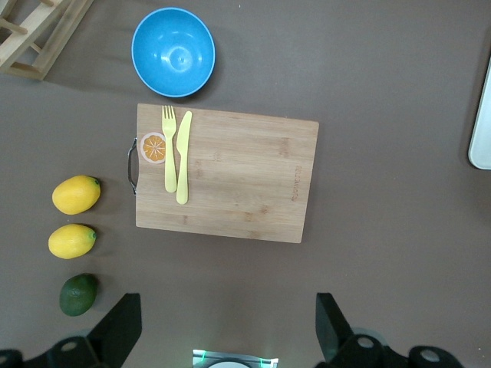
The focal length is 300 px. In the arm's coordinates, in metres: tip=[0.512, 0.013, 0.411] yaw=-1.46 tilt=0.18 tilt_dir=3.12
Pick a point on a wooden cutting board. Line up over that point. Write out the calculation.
Wooden cutting board: at (251, 161)
Where the gripper would land: (247, 163)
Error right in the image ≈ 0.007 m
Error up in the image ≈ 0.003 m
Image right, in the arm's axes = (cos(yaw), sin(yaw)) = (cos(-1.46), sin(-1.46)) = (0.111, -0.994)
Image up, in the arm's axes = (-sin(yaw), cos(yaw)) = (0.994, 0.111)
Move = error right * image right + error up * image up = 0.007 * (0.111, -0.994) + 0.003 * (0.994, 0.111) = (0.004, -0.007) m
New position = tip + move = (0.512, 0.013) + (0.004, -0.007) = (0.516, 0.006) m
Length of the move = sqrt(0.004^2 + (-0.007)^2) = 0.008 m
Lined up already (within 0.02 m)? 0.008 < 0.02, so yes
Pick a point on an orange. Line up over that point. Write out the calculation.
Orange: at (152, 145)
Where the gripper would land: (247, 163)
Error right in the image ≈ -0.172 m
Error up in the image ≈ 0.037 m
Image right, in the arm's axes = (cos(yaw), sin(yaw)) = (cos(-1.46), sin(-1.46)) = (0.111, -0.994)
Image up, in the arm's axes = (-sin(yaw), cos(yaw)) = (0.994, 0.111)
Move = error right * image right + error up * image up = -0.172 * (0.111, -0.994) + 0.037 * (0.994, 0.111) = (0.018, 0.175) m
New position = tip + move = (0.512, 0.013) + (0.018, 0.175) = (0.530, 0.188) m
Length of the move = sqrt(0.018^2 + 0.175^2) = 0.176 m
Lined up already (within 0.02 m)? 0.176 >= 0.02, so no
